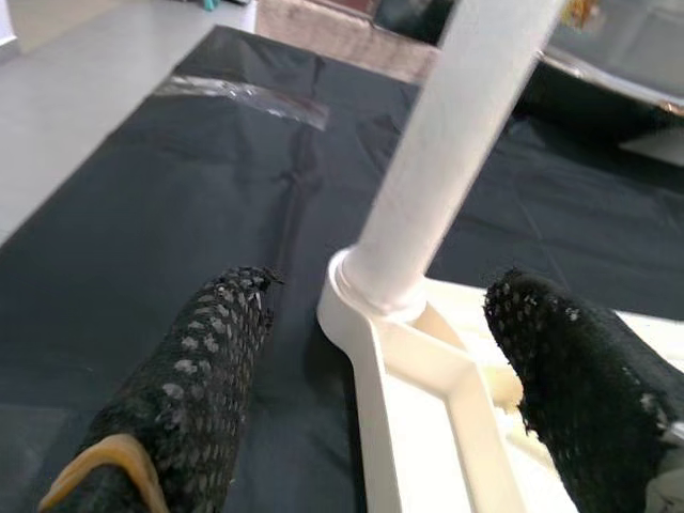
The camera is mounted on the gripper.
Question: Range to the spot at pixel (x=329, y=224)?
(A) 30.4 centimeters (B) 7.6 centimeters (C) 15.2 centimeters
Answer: (A) 30.4 centimeters

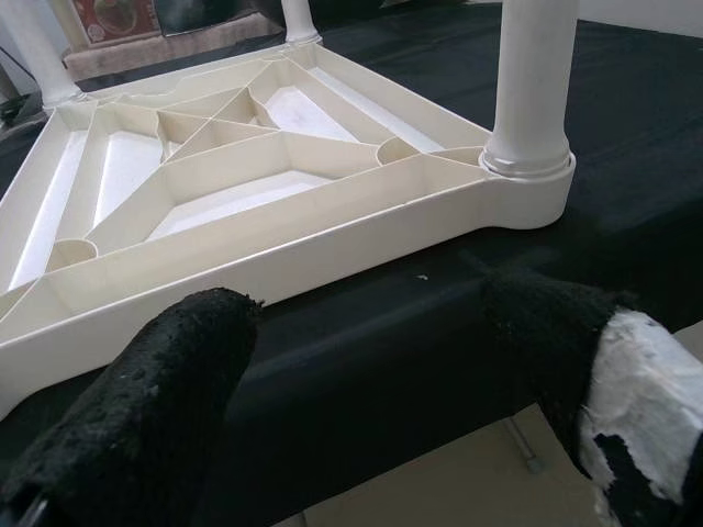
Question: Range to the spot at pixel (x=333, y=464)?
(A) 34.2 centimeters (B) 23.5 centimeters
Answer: (B) 23.5 centimeters

